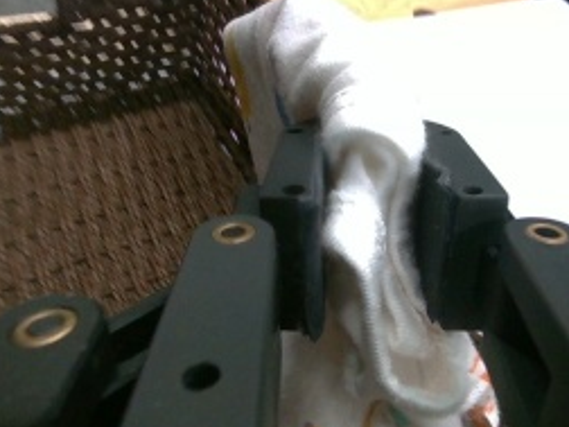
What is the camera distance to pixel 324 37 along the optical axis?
0.118 meters

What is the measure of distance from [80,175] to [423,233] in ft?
0.854

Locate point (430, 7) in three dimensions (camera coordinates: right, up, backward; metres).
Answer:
(0.185, 0.261, -0.603)

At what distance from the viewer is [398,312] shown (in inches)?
3.75

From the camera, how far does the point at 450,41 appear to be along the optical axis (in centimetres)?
52.1

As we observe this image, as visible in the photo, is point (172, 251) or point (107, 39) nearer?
point (172, 251)

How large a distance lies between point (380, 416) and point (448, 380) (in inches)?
0.63

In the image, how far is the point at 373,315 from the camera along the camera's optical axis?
92mm

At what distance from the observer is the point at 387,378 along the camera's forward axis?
9.3cm

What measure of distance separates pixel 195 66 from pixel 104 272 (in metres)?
0.166

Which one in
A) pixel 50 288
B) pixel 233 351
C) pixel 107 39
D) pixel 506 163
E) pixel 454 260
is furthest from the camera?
pixel 506 163

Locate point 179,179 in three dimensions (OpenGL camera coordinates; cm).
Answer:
(-6.6, 2.2, -31.9)

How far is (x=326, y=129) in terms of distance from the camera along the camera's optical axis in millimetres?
102

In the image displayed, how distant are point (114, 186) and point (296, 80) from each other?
0.710 feet

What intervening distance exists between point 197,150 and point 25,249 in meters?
0.119

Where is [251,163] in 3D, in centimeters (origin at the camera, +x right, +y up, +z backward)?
(-2.1, 3.4, -33.7)

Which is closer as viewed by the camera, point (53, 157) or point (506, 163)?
point (53, 157)

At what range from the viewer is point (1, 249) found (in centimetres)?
26.9

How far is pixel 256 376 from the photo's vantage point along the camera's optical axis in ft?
0.174

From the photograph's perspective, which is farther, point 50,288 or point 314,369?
point 50,288

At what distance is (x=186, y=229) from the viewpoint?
0.982ft

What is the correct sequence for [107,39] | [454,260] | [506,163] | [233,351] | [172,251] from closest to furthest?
[233,351] < [454,260] < [172,251] < [107,39] < [506,163]

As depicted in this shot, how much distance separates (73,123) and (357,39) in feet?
0.863
